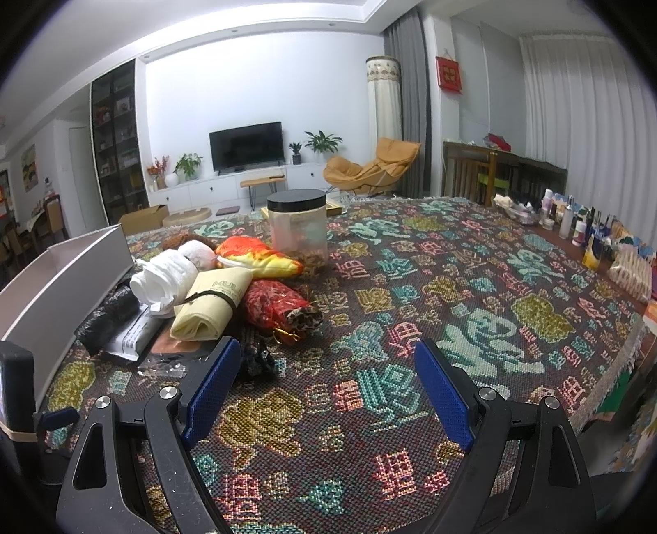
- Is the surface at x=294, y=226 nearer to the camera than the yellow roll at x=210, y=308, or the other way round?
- The yellow roll at x=210, y=308 is nearer.
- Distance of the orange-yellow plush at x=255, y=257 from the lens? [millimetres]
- Looks like 326 mm.
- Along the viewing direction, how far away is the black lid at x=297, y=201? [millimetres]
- Roughly 331 mm.
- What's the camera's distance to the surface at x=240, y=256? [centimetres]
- Estimated at 32.8 cm.
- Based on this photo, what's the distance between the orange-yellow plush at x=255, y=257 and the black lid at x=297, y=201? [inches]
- Somewhere around 3.7 in.
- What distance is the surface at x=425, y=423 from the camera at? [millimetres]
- Close to 175 mm.
